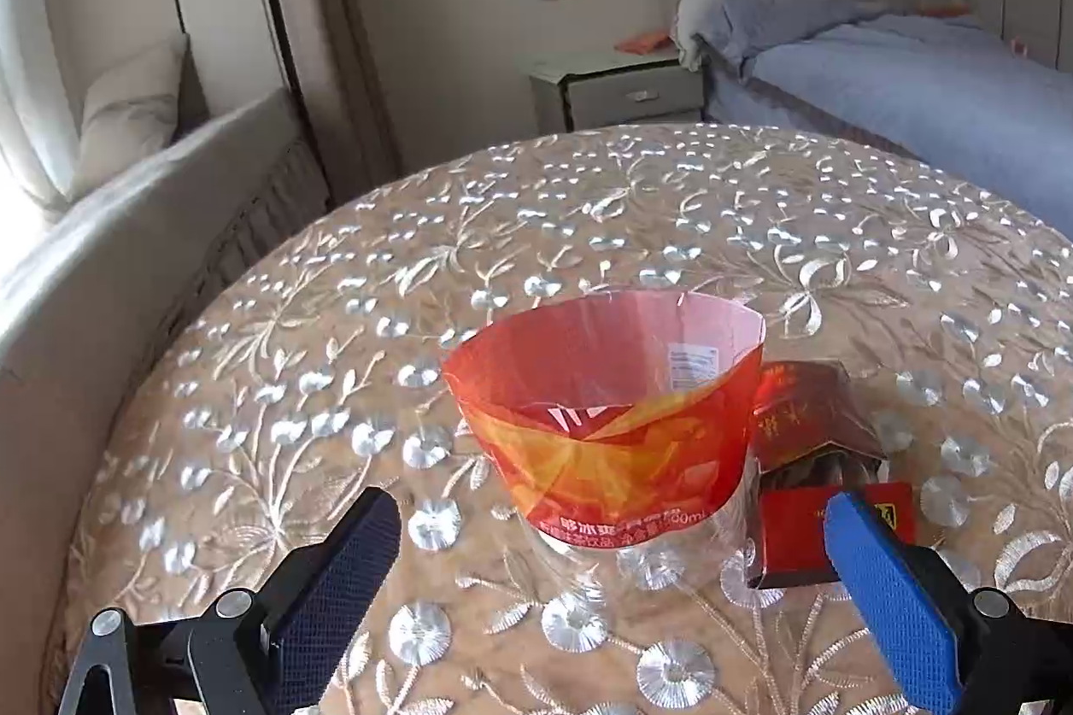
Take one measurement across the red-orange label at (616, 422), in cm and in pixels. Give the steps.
Actual span ≈ 6.6 cm
Opposite edges: (594, 294), (638, 544)
Span in the image = √((638 − 594)² + (544 − 294)²) = 254 px
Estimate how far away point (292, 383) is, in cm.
27.4
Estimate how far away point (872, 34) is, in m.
1.253
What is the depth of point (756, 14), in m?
1.286
